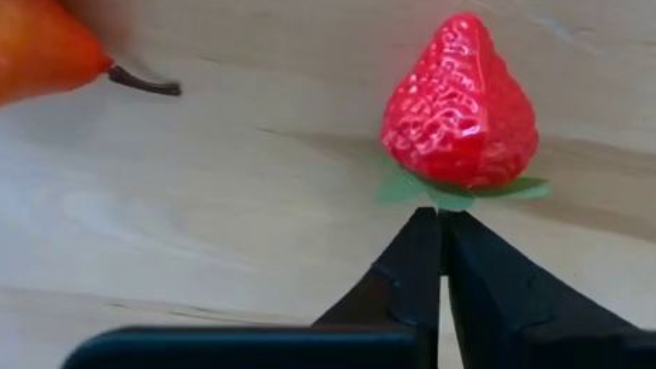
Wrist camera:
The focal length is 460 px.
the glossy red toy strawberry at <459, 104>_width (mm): 32
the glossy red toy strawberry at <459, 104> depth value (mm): 93
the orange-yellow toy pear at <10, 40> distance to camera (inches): 3.2
